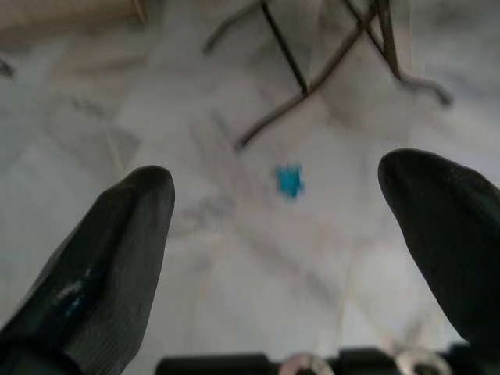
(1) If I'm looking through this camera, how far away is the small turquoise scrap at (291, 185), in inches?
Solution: About 31 in
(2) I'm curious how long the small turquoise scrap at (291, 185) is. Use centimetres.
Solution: About 9 cm
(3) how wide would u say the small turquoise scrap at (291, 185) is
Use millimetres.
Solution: About 62 mm
